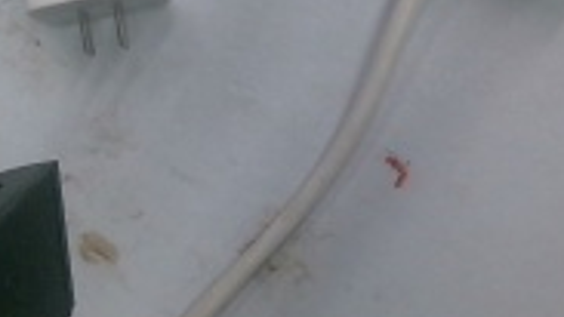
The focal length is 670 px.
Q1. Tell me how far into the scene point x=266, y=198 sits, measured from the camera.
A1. 9.4 inches.

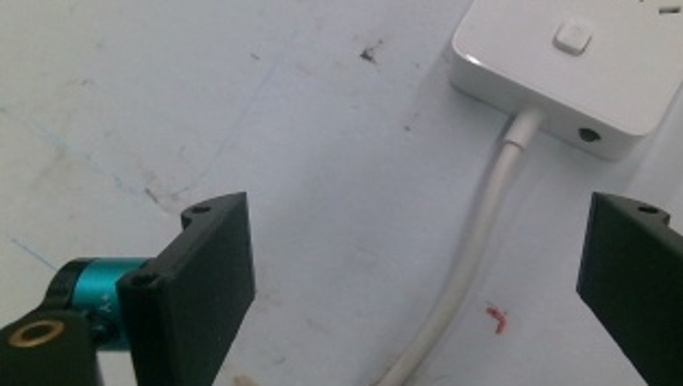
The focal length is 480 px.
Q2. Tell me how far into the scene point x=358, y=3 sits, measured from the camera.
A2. 9.5 inches.

